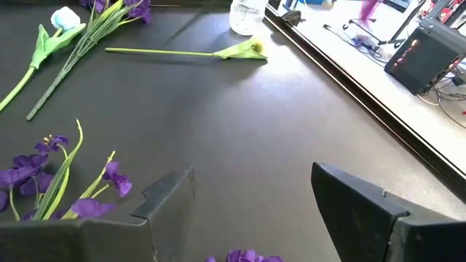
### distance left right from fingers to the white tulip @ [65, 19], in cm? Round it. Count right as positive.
-28

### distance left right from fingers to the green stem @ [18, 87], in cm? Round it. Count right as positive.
-28

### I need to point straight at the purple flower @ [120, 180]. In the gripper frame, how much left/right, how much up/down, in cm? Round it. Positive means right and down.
-11, 6

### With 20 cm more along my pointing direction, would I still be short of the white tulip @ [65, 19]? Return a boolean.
true

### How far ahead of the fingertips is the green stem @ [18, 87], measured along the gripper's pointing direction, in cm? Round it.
19

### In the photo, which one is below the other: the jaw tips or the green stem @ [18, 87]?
the jaw tips

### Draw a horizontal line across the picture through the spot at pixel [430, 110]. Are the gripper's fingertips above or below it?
below

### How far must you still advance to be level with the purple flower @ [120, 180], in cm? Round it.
8

